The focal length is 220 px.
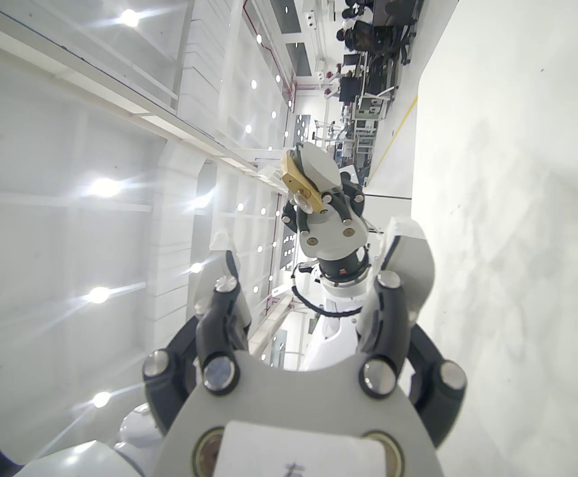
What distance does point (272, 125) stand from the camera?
6.579 m

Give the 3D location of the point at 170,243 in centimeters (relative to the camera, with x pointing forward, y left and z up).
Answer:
(372.5, 203.9, -33.6)

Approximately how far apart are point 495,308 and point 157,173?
408.5cm

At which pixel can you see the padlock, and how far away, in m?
(297, 181), 0.213 m

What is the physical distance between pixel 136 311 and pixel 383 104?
6.562 metres

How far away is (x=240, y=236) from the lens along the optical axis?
226.67 inches

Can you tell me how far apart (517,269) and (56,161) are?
363.3cm

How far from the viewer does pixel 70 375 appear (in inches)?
98.98

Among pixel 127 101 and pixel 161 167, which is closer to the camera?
pixel 127 101

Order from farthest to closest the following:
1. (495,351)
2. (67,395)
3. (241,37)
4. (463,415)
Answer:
(241,37) > (67,395) > (463,415) > (495,351)

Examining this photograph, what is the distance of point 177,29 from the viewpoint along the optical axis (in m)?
3.582

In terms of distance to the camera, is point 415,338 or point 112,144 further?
point 112,144

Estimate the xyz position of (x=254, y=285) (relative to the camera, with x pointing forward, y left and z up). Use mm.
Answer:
(6415, 970, -1801)

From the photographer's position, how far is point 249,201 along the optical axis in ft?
19.742

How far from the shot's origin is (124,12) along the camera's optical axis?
8.581ft

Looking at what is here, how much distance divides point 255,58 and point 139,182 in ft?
14.494

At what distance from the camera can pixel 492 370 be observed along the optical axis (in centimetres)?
21.2

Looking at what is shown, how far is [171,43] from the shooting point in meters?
3.595
